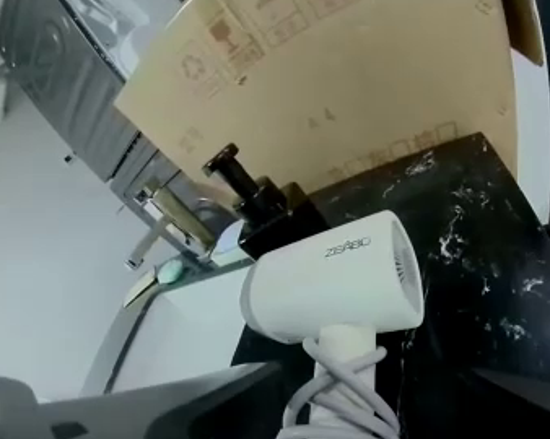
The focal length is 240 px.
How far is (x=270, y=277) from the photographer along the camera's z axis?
16.3cm

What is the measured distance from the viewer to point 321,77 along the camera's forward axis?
0.909ft

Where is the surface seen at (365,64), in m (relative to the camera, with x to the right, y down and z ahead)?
(0.089, -0.181, 0.250)

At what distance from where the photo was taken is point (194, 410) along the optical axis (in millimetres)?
54

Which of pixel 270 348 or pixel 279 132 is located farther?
pixel 279 132

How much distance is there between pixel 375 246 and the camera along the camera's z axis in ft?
0.392

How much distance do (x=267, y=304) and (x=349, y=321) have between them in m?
0.056

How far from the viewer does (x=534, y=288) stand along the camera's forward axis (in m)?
0.088

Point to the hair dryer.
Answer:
(334,286)

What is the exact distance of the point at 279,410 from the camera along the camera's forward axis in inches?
3.15

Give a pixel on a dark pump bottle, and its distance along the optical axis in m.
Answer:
(251, 189), 0.240 m

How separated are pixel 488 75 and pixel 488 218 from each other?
0.199 meters

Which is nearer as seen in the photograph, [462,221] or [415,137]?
[462,221]

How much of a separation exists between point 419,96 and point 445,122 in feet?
0.171

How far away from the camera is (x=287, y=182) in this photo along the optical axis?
41.2 cm

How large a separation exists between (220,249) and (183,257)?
0.219 metres

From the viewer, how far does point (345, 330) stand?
12.1cm

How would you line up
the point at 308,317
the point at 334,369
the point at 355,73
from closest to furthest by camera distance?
the point at 334,369
the point at 308,317
the point at 355,73

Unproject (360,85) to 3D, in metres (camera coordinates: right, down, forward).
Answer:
(0.091, -0.164, 0.269)
